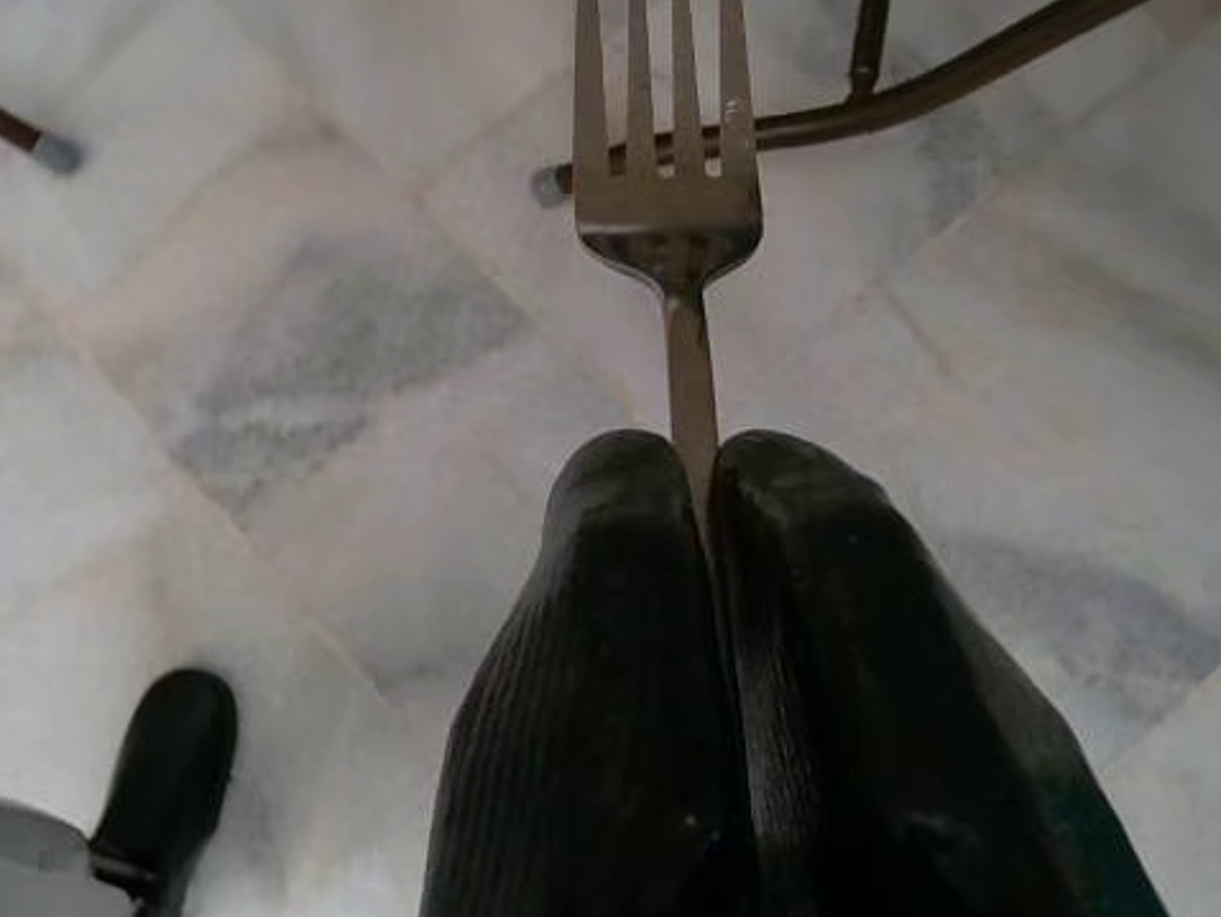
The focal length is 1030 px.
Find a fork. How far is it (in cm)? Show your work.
Position in the image: (675, 223)
Edge pixels: (582, 238), (760, 228)
Size in pixels = √((760 - 582)² + (238 - 228)²) = 178 px
Physical size ≈ 2.2 cm
Depth = focal length · physical size / size in pixels = 1030 · 2.2 / 178 = 12.7 cm
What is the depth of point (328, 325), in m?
0.726
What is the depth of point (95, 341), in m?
0.732
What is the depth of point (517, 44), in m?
0.791
